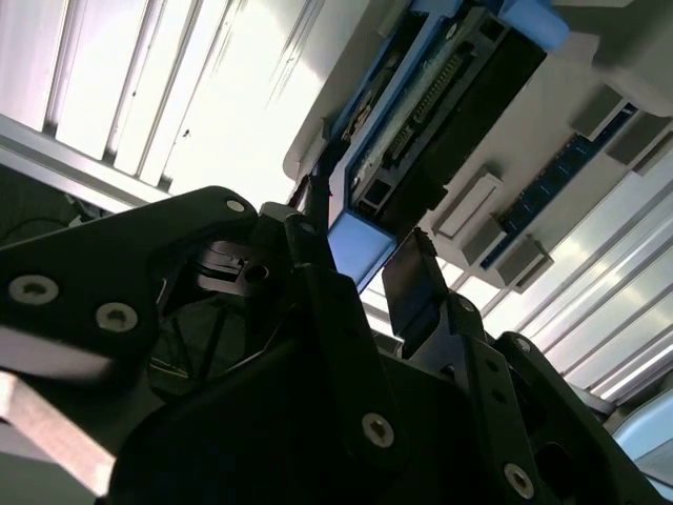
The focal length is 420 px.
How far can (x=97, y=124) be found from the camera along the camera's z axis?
0.276m

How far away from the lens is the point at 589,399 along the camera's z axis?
0.427 metres

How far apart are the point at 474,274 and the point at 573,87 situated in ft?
0.481

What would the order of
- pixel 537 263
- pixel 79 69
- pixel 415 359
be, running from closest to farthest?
pixel 415 359 < pixel 79 69 < pixel 537 263

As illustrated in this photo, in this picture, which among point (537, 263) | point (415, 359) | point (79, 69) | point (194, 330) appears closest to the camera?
point (415, 359)

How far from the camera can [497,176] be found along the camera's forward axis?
28.7 cm

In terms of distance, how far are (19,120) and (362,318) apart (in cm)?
30.3

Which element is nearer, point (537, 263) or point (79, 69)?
point (79, 69)

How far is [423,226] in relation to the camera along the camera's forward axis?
30.6 centimetres

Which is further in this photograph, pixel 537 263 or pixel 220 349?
pixel 220 349

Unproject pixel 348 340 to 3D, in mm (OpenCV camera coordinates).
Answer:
(3, 17, 78)

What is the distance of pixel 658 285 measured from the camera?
348 mm

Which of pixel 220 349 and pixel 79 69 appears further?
pixel 220 349

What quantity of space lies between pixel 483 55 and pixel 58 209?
1376 mm

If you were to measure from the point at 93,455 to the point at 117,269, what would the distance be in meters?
0.029

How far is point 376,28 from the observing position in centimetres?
24.3

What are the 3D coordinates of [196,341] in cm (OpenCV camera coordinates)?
(-45.2, 29.7, 136.2)

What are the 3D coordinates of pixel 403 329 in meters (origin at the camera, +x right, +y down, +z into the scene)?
(0.021, 0.025, 0.130)

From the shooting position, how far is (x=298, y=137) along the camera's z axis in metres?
0.278

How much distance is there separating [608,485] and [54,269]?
0.107 m

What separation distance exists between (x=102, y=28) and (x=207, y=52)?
0.204 feet

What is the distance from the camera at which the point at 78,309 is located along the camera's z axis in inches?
2.44

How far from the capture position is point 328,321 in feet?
0.263
